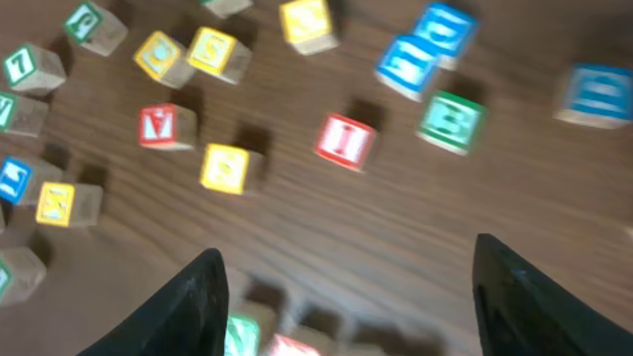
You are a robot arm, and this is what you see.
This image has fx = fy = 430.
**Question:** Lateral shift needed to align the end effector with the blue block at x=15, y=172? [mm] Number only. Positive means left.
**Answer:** +257

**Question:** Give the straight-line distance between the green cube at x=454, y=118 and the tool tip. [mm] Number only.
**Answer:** 191

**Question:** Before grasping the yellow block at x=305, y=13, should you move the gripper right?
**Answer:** No

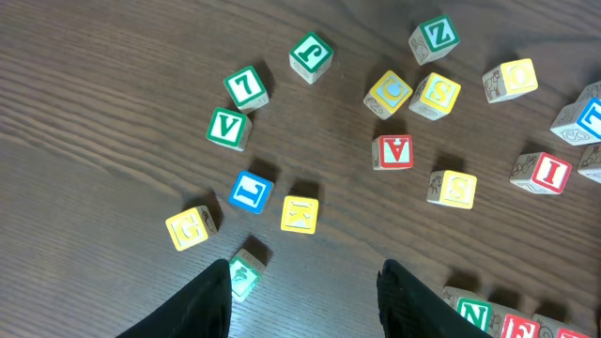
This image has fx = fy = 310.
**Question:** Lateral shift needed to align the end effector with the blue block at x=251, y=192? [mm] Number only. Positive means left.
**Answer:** +45

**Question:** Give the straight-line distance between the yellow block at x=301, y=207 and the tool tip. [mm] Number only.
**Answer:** 171

